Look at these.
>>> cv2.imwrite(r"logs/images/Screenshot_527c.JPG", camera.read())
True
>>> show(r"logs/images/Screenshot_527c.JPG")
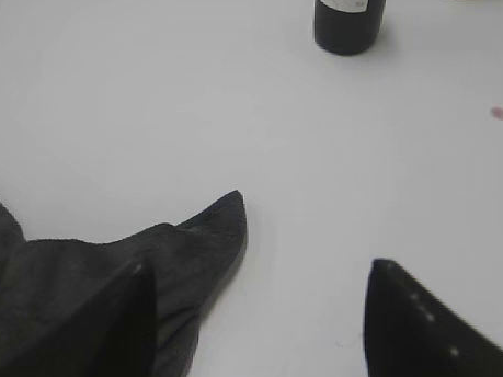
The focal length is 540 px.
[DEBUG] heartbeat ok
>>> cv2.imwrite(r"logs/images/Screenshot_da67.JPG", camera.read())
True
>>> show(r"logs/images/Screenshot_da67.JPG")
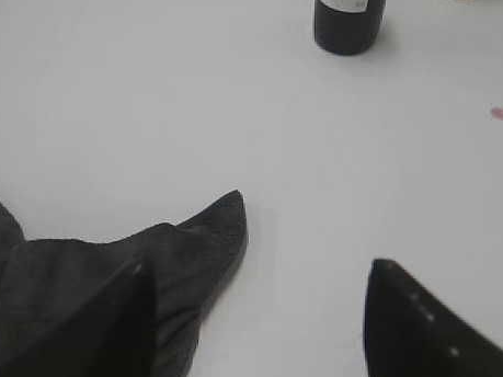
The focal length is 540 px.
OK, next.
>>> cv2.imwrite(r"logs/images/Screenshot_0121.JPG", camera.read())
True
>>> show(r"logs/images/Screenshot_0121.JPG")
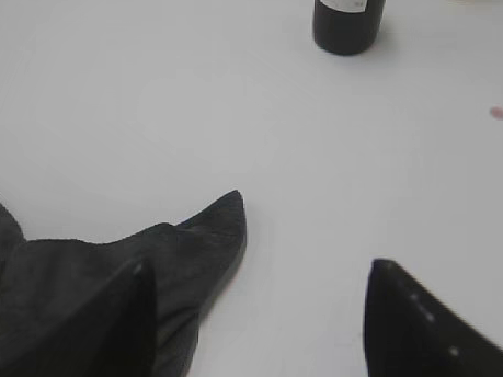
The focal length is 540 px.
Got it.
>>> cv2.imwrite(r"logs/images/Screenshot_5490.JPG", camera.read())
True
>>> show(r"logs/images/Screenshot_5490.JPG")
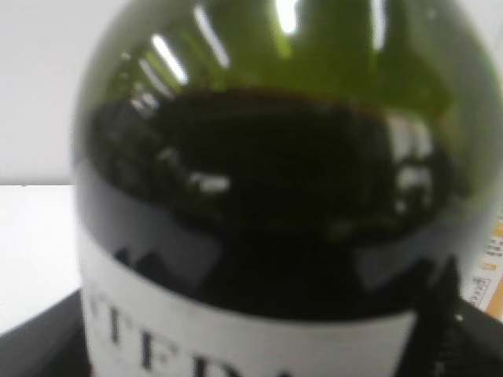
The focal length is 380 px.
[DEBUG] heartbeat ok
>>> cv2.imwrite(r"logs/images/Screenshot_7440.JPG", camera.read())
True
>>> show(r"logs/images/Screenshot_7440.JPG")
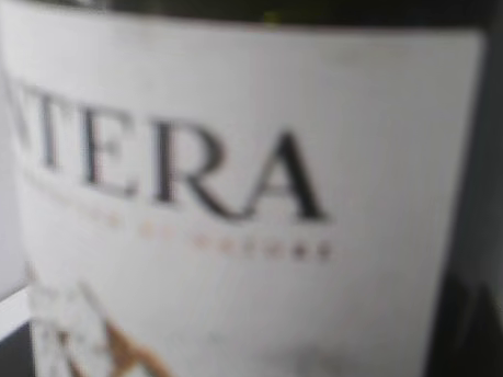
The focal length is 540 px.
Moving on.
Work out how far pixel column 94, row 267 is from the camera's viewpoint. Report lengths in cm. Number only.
6.2
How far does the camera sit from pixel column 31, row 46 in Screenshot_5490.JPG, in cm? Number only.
25.6
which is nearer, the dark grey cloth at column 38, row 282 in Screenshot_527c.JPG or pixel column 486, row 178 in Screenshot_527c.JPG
dark grey cloth at column 38, row 282 in Screenshot_527c.JPG
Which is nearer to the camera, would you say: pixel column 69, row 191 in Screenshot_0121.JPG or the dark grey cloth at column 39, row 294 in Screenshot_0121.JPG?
dark grey cloth at column 39, row 294 in Screenshot_0121.JPG
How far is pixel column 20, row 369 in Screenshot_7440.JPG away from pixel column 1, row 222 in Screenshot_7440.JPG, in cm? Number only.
35.2
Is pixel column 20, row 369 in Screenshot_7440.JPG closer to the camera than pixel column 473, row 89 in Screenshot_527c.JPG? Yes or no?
Yes.
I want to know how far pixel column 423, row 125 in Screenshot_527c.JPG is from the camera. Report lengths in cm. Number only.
40.8
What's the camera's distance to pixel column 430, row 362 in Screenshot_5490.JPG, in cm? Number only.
8.8
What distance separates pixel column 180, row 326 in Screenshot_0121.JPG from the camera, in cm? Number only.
30.6
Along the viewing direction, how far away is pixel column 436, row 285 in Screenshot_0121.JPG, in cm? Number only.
33.2
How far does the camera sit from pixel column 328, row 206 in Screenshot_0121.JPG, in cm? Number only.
36.7
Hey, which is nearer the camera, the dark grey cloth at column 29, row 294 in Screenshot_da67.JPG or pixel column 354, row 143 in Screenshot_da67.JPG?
dark grey cloth at column 29, row 294 in Screenshot_da67.JPG
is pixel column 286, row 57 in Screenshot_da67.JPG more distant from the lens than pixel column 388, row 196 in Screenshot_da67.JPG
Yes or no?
Yes.
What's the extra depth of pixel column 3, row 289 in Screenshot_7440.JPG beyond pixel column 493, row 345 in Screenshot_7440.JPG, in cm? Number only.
32.0
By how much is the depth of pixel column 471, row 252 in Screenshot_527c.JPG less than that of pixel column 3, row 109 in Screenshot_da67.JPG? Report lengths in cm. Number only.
7.9
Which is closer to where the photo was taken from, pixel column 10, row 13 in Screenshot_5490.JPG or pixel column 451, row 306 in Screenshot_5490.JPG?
pixel column 451, row 306 in Screenshot_5490.JPG
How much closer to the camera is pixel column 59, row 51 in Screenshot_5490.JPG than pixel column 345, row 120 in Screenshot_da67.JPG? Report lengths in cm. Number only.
15.1
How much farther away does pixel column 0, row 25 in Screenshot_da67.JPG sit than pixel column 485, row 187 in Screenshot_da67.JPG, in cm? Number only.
10.7
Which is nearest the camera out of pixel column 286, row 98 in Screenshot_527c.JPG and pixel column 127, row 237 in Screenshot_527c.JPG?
pixel column 127, row 237 in Screenshot_527c.JPG
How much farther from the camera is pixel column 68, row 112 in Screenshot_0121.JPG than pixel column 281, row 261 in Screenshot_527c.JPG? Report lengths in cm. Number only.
8.2
